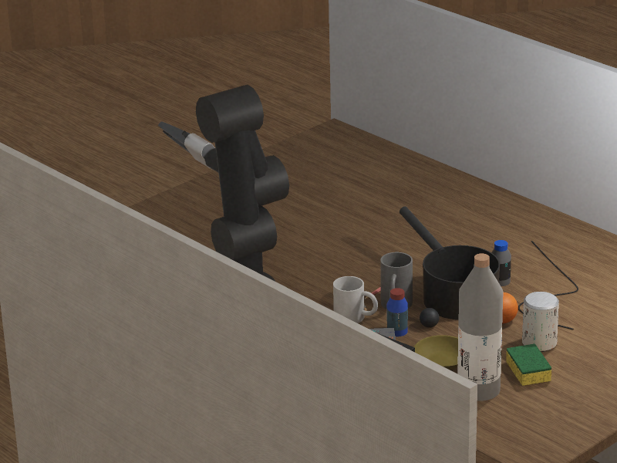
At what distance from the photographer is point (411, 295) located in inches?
164.15

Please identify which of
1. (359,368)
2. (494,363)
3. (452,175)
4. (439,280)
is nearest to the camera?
(359,368)

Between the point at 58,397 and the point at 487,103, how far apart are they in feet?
4.129

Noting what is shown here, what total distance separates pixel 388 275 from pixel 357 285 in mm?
72

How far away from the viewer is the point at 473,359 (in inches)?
149.52

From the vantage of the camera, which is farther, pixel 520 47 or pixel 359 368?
pixel 520 47

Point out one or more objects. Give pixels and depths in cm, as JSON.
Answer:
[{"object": "sponge", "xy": [528, 364], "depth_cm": 389.3}, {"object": "pot", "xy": [446, 269], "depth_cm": 424.4}]

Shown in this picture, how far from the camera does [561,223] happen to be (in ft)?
14.782

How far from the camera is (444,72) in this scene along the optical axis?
4.686m

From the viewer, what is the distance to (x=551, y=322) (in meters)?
3.967

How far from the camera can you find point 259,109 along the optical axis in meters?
4.034

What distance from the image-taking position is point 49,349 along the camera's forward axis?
14.317ft

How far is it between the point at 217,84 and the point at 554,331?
3.134 meters

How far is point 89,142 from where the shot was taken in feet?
21.320

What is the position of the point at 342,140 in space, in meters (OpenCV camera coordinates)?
(0.088, -0.240, 4.940)

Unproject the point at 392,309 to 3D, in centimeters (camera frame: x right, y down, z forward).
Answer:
(18.0, 16.8, 404.0)

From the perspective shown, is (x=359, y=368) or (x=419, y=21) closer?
(x=359, y=368)

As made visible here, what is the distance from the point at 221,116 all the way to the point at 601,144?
95.3cm
